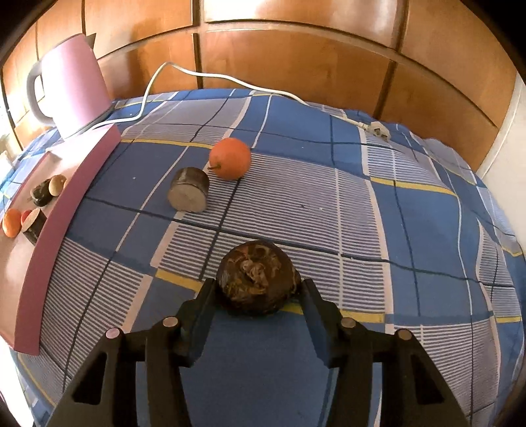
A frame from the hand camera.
**In the photo, is the blue checked cloth near [398, 235] right or left of the small round orange fruit near [229, 159]?**
Right.

**Is the dark brown wrinkled fruit near [258, 276] found to the left or right of the blue checked cloth near [398, 235] in this wrist-cam image?**
Left.

**To reach where the dark brown wrinkled fruit near [258, 276] sits, must the small round orange fruit near [229, 159] move closer to the camera or farther from the camera?**
Closer.

**Seen from the camera, does the dark brown wrinkled fruit near [258, 276] appear farther or closer than the blue checked cloth near [398, 235]?**
Closer.

**For grasp planning: is the width of the dark brown wrinkled fruit near [258, 276] more than 20 millimetres?**
Yes.

**From what you can see on screen, is the blue checked cloth near [398, 235] up or down from the small round orange fruit near [229, 159]?**
Down.

